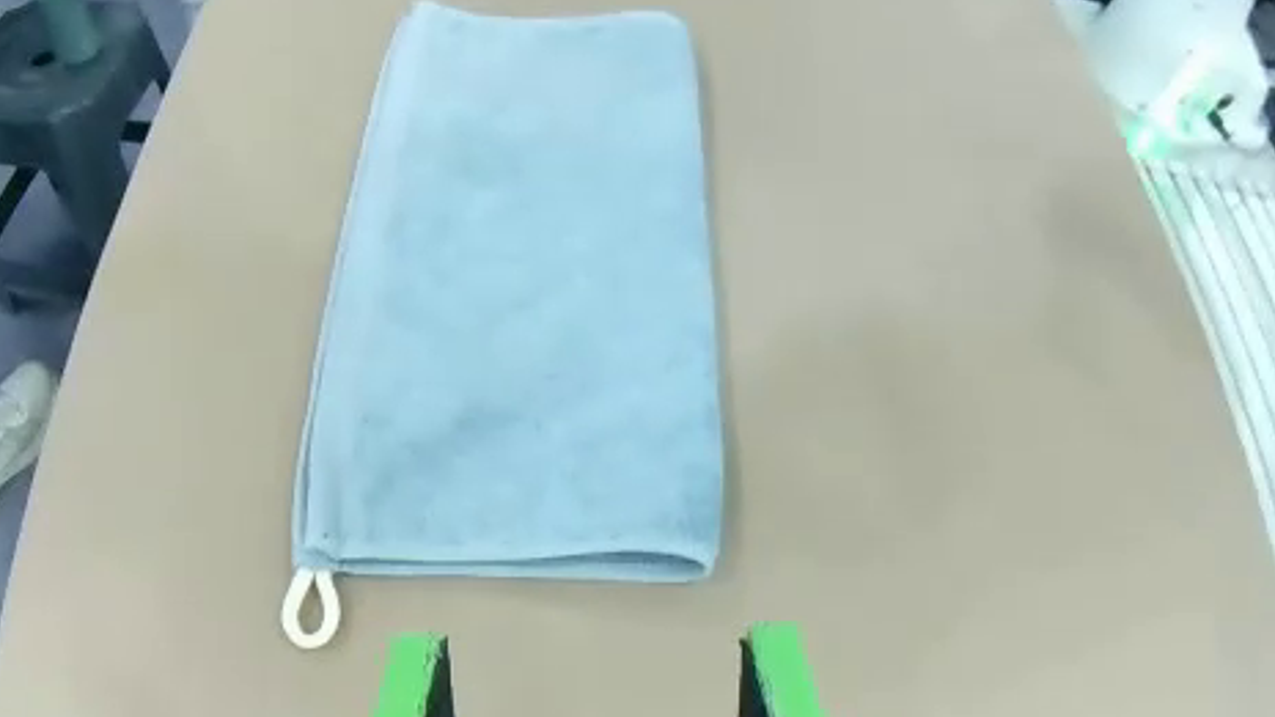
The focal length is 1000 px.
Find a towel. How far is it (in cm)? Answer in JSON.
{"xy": [517, 380], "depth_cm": 43.1}
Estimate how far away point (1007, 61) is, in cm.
61.1
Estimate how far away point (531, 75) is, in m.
0.537
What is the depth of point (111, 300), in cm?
43.4
